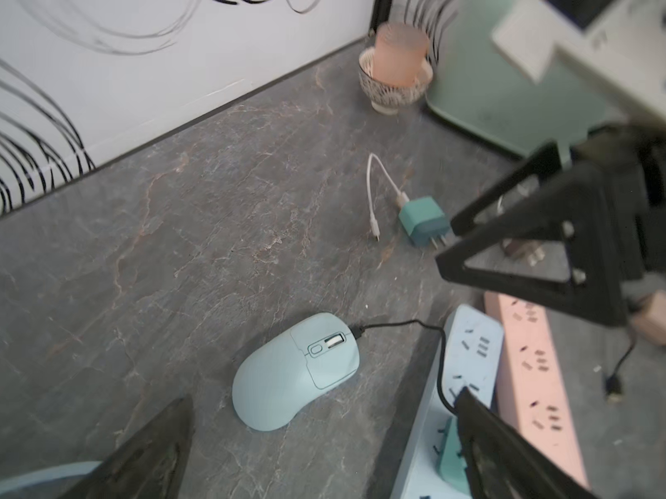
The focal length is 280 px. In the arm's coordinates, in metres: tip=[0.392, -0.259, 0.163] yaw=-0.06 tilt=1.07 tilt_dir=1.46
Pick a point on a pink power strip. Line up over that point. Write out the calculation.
Pink power strip: pixel (529, 387)
Going straight down, the gripper lands at: (305, 435)
Gap right in the image: about 0.179 m
Gap up in the image: about 0.031 m
Image right, in the arm's axes = (cos(yaw), sin(yaw)) = (cos(-0.06), sin(-0.06)) = (0.998, -0.060)
Image up, in the arm's axes = (-sin(yaw), cos(yaw)) = (0.060, 0.998)
Move = gap right * image right + gap up * image up = 0.179 * (0.998, -0.060) + 0.031 * (0.060, 0.998) = (0.181, 0.020) m
New position = tip + move = (0.392, -0.259) + (0.181, 0.020) = (0.573, -0.239) m
Length of the move = sqrt(0.181^2 + 0.020^2) = 0.182 m
Lined up before the move (within 0.02 m)? 0.182 >= 0.02, so no
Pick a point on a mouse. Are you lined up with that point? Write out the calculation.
Mouse: pixel (307, 361)
Going straight down, the gripper lands at: (305, 435)
Gap right in the image: about -0.001 m
Gap up in the image: about 0.046 m
Image right, in the arm's axes = (cos(yaw), sin(yaw)) = (cos(-0.06), sin(-0.06)) = (0.998, -0.060)
Image up, in the arm's axes = (-sin(yaw), cos(yaw)) = (0.060, 0.998)
Move = gap right * image right + gap up * image up = -0.001 * (0.998, -0.060) + 0.046 * (0.060, 0.998) = (0.002, 0.046) m
New position = tip + move = (0.392, -0.259) + (0.002, 0.046) = (0.394, -0.213) m
Length of the move = sqrt(0.002^2 + 0.046^2) = 0.046 m
Lined up (within 0.02 m)? 0.046 >= 0.02, so no
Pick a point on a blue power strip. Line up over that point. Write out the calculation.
Blue power strip: pixel (473, 331)
Going straight down, the gripper lands at: (305, 435)
Gap right in the image: about 0.146 m
Gap up in the image: about 0.073 m
Image right, in the arm's axes = (cos(yaw), sin(yaw)) = (cos(-0.06), sin(-0.06)) = (0.998, -0.060)
Image up, in the arm's axes = (-sin(yaw), cos(yaw)) = (0.060, 0.998)
Move = gap right * image right + gap up * image up = 0.146 * (0.998, -0.060) + 0.073 * (0.060, 0.998) = (0.150, 0.064) m
New position = tip + move = (0.392, -0.259) + (0.150, 0.064) = (0.542, -0.195) m
Length of the move = sqrt(0.150^2 + 0.064^2) = 0.163 m
Lined up before the move (within 0.02 m)? 0.163 >= 0.02, so no
